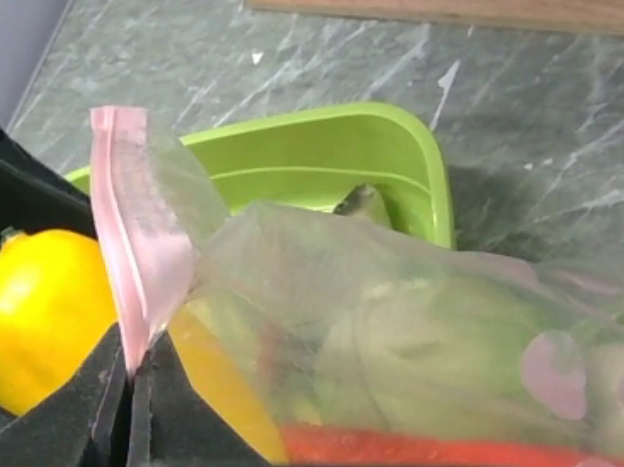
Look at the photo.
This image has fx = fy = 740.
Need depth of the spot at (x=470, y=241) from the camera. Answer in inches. Somewhere near 18.2 inches.
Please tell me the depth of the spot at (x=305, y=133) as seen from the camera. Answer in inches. Somewhere near 18.6 inches.
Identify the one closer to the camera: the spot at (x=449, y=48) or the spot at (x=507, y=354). The spot at (x=507, y=354), by the look of it.
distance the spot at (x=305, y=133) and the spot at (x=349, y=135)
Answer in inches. The distance is about 1.2 inches.
